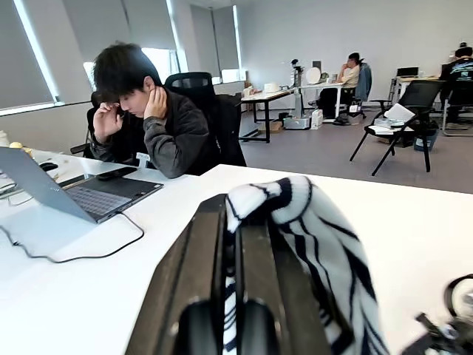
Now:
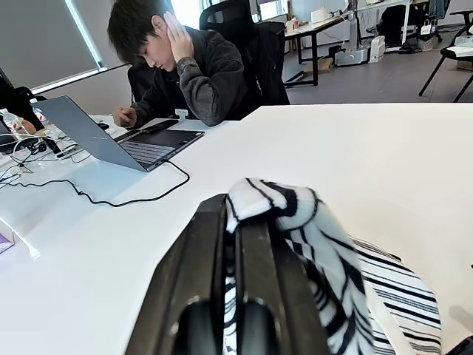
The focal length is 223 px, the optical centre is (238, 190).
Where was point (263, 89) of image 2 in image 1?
[222, 147]
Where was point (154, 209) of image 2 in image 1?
[104, 267]
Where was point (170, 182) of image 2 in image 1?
[123, 237]
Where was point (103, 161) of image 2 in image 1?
[46, 207]
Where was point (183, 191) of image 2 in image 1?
[137, 248]
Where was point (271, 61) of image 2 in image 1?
[230, 125]
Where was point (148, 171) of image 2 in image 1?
[99, 223]
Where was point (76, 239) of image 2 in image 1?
[7, 302]
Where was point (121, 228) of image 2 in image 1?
[62, 289]
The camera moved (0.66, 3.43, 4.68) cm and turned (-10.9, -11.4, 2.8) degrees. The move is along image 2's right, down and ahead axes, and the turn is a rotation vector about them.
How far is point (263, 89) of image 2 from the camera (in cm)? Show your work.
In image 1: (222, 147)
Lens distortion: small
With the camera's turn undone = (222, 147) rotated by (10.9, 11.4, -2.8) degrees = (264, 100)
Parallax in y = 100 - 89 = 11 px
Pixels from centre = 100 - 190 = -90 px
Depth = (focal length * move down - pixels from centre * move ahead) / parallax = (223 * 3.43 - (-90) * 4.68) / 11 = (764.89 - (-421.2)) / 11 = 1186.09 / 11 = 107.8 cm
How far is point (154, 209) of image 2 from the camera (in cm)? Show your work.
In image 1: (104, 267)
Lens distortion: small
With the camera's turn undone = (104, 267) rotated by (10.9, 11.4, -2.8) degrees = (165, 222)
Parallax in y = 222 - 209 = 13 px
Pixels from centre = 222 - 190 = 32 px
Depth = (focal length * move down - pixels from centre * move ahead) / parallax = (223 * 3.43 - 32 * 4.68) / 13 = (764.89 - 149.76) / 13 = 615.13 / 13 = 47.3 cm
